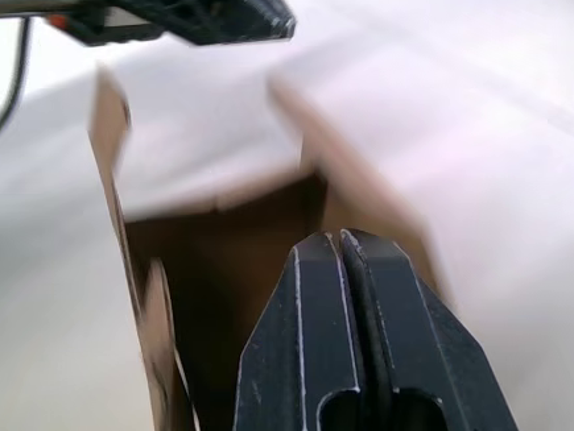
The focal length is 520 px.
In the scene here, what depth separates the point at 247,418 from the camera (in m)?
0.058

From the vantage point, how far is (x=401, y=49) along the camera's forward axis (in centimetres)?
36.0

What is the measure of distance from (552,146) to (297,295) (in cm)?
24.4

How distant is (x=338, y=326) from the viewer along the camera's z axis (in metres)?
0.065

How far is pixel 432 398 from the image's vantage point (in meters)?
0.058

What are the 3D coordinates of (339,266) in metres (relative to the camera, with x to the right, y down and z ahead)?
(0.008, 0.007, 0.074)

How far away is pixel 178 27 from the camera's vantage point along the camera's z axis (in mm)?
171

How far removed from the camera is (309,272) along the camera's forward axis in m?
0.073

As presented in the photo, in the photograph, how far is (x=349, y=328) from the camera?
0.065m

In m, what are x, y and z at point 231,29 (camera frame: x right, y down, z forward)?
(-0.017, -0.058, 0.164)

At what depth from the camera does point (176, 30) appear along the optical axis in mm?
172

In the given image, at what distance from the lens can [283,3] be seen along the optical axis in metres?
0.166

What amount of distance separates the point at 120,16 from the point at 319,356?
0.167 metres

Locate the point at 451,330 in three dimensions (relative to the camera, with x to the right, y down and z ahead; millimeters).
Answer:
(22, 15, 66)
